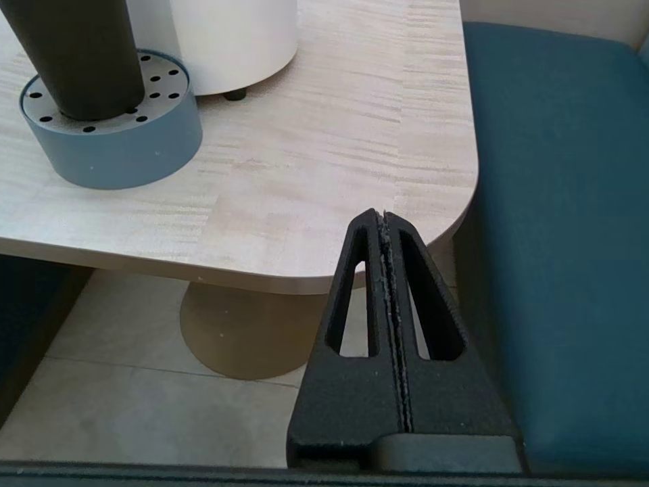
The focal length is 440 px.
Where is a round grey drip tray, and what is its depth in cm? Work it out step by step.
Pixel: (123, 151)
Edges: (40, 142), (195, 104)
Apparent size = sqrt((195 - 40)**2 + (142 - 104)**2) = 160 px
Actual size ~ 11.1 cm
Depth = focal length * actual size / apparent size = 440 * 11.1 / 160 = 30.5 cm
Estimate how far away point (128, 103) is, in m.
0.311
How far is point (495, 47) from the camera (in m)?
1.147
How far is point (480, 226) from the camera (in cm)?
79.9
